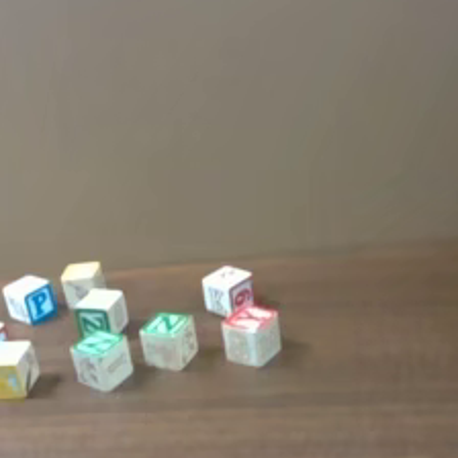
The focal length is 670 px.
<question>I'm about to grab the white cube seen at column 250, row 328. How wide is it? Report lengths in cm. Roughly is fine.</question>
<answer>Approximately 4 cm.</answer>
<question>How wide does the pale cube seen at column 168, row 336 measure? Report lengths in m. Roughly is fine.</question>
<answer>0.04 m wide.</answer>
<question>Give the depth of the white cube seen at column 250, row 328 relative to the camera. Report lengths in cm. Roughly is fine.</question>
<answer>Around 46 cm.</answer>
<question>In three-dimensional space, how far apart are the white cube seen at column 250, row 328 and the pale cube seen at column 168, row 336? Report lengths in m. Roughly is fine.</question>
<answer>Roughly 0.06 m in a straight line.</answer>
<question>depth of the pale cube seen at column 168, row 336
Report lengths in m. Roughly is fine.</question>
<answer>Roughly 0.47 m from the viewpoint.</answer>
